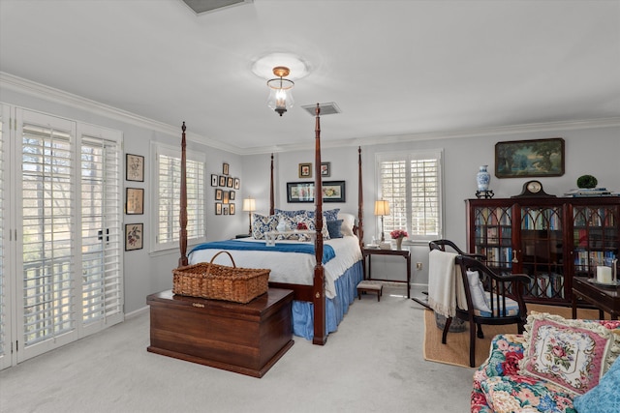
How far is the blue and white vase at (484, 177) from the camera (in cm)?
452.7
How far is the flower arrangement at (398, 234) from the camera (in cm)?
477.7
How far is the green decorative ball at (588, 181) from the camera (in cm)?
406.6
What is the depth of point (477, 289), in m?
2.770
